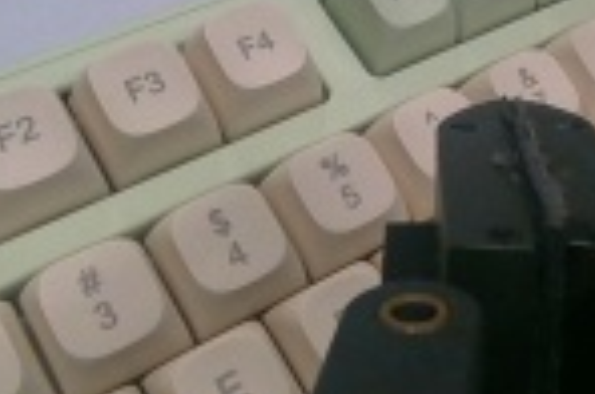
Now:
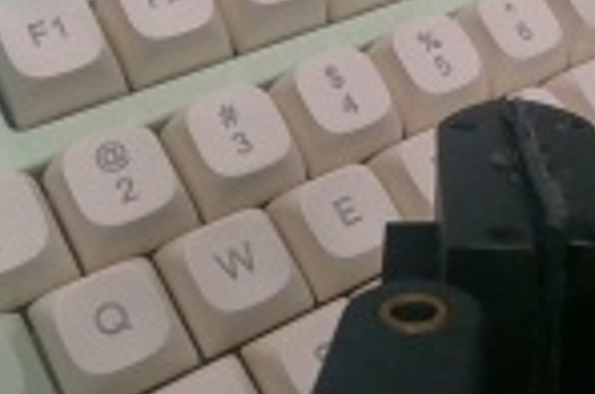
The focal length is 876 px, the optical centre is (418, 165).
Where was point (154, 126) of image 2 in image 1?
[8, 294]
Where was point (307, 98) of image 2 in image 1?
[187, 253]
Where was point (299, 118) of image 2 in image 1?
[180, 273]
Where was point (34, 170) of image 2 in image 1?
out of view
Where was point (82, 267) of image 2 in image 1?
out of view
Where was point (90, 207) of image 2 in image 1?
out of view
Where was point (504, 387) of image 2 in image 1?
on the gripper
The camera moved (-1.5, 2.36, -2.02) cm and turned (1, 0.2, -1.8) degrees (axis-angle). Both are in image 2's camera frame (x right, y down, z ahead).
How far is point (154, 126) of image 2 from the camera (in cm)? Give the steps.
Match in image 1: (8, 294)
Lens distortion: small
Without the rotation = (8, 294) rotated by (-1, -0.2, 1.8) degrees = (-1, 297)
Disparity in y = 297 − 126 = 171 px
Pixels from centre = 297 − 165 = 132 px
Depth = (focal length × move down − pixels from centre × move ahead) ÷ disparity = (876 × 2.36 − 132 × (-2.02)) ÷ 171 = (2067.36 − (-266.64)) ÷ 171 = 2334 ÷ 171 = 13.6 cm
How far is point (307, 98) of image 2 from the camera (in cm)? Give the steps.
Match in image 1: (187, 253)
Lens distortion: small
Without the rotation = (187, 253) rotated by (-1, -0.2, 1.8) degrees = (180, 261)
Disparity in y = 261 − 98 = 163 px
Pixels from centre = 261 − 165 = 96 px
Depth = (focal length × move down − pixels from centre × move ahead) ÷ disparity = (876 × 2.36 − 96 × (-2.02)) ÷ 163 = (2067.36 − (-193.92)) ÷ 163 = 2261.28 ÷ 163 = 13.9 cm
